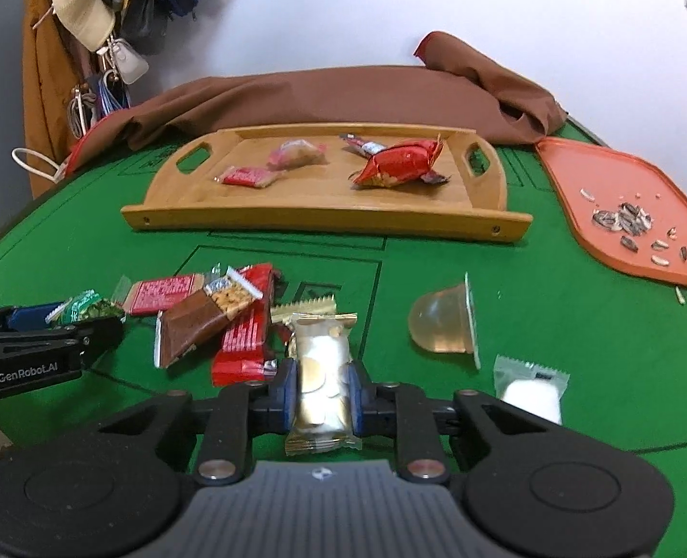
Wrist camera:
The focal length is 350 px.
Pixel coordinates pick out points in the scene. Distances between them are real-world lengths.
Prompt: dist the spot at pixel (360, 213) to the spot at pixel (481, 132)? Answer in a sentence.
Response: That's roughly 31.2 cm.

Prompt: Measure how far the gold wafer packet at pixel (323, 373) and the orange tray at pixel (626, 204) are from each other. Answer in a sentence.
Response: They're about 39.0 cm apart.

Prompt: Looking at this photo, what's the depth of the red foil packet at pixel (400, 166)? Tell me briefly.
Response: Close to 31.5 cm.

